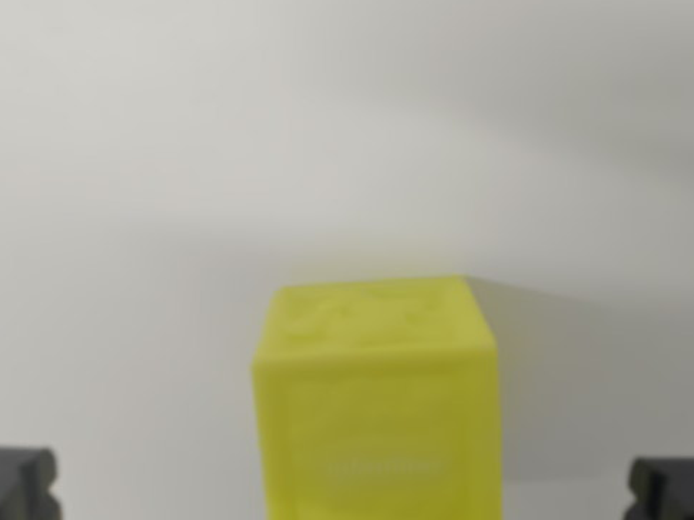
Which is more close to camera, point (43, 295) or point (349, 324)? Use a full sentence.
Checking point (43, 295) against point (349, 324), the one with less depth is point (349, 324).
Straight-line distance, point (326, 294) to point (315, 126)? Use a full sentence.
The 3D distance between point (326, 294) and point (315, 126) comes to 4.5 centimetres.
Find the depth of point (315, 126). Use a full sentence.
Point (315, 126) lies at roughly 19.4 centimetres from the camera.
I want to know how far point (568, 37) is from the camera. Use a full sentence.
The image puts point (568, 37) at a depth of 18.8 centimetres.
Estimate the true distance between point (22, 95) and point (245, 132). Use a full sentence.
The actual distance between point (22, 95) and point (245, 132) is close to 5.9 centimetres.
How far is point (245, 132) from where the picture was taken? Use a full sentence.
The camera sees point (245, 132) at a depth of 19.5 centimetres.
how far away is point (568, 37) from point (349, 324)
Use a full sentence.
Point (349, 324) and point (568, 37) sit about 9.3 centimetres from each other.
